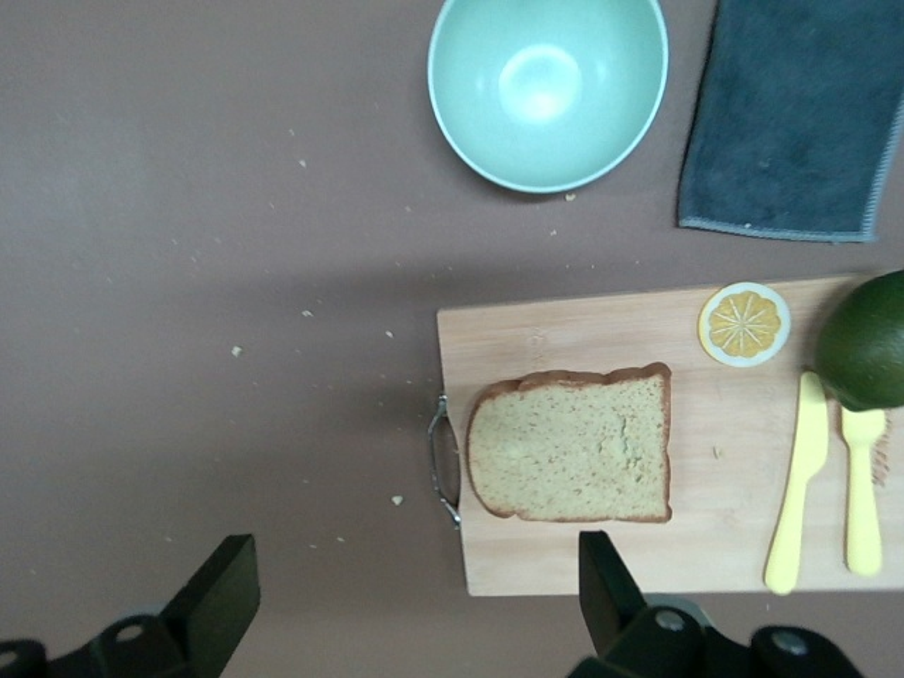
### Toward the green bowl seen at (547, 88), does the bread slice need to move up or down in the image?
Up

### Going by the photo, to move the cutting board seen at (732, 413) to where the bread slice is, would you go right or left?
Left

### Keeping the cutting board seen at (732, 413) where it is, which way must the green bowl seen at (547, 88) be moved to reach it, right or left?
Right

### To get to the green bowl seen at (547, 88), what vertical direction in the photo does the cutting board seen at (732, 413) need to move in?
Up

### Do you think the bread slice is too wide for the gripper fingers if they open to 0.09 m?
Yes

